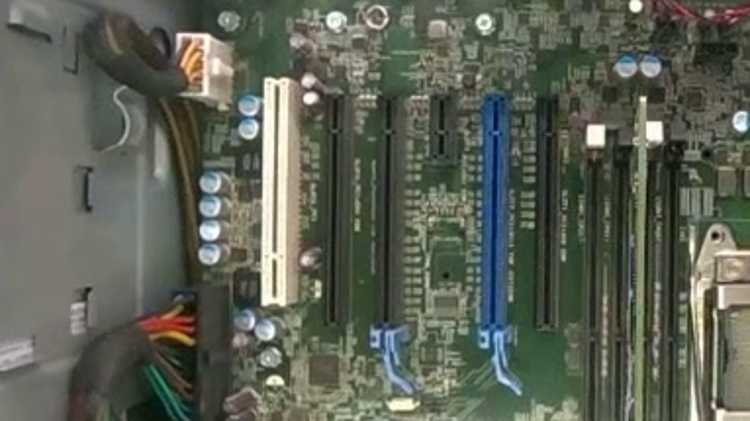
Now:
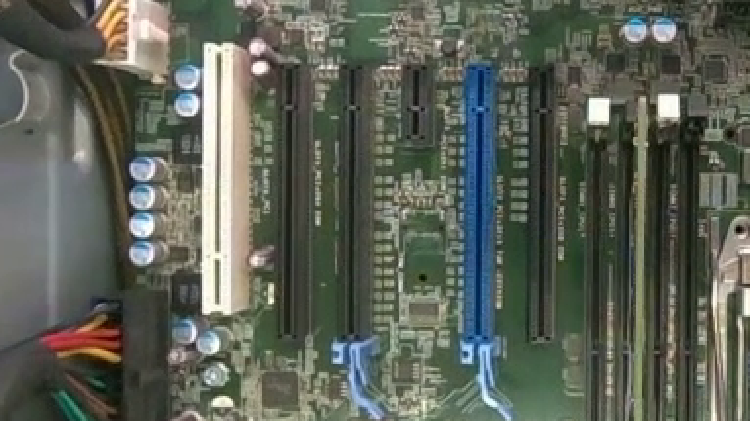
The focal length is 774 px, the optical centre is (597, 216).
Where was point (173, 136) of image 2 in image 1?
[235, 154]
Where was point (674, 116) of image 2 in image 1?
[659, 139]
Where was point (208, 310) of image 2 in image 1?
[266, 302]
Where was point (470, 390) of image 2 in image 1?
[486, 371]
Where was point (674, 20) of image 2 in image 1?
[659, 58]
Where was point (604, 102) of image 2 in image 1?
[600, 128]
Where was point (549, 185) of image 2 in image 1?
[553, 197]
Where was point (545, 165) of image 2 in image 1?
[550, 180]
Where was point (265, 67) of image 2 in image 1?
[315, 97]
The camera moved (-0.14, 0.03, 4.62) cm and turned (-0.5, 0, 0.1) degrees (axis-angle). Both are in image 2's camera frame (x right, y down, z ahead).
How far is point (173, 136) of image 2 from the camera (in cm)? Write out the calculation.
Match in image 1: (235, 154)
Lens distortion: small
With the camera's turn undone = (235, 154) rotated by (0.5, 0, -0.1) degrees = (235, 148)
Disparity in x = 235 - 173 = 62 px
Pixels from centre = 235 - 597 = -362 px
Depth = (focal length * move right - pixels from centre * move ahead) / disparity = (774 * (-0.14) - (-362) * 4.62) / 62 = (-108.36 - (-1672.44)) / 62 = 1564.08 / 62 = 25.2 cm
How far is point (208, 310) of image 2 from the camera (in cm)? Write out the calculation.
Match in image 1: (266, 302)
Lens distortion: small
With the camera's turn undone = (266, 302) rotated by (0.5, 0, -0.1) degrees = (266, 296)
Disparity in x = 266 - 208 = 58 px
Pixels from centre = 266 - 597 = -331 px
Depth = (focal length * move right - pixels from centre * move ahead) / disparity = (774 * (-0.14) - (-331) * 4.62) / 58 = (-108.36 - (-1529.22)) / 58 = 1420.86 / 58 = 24.5 cm
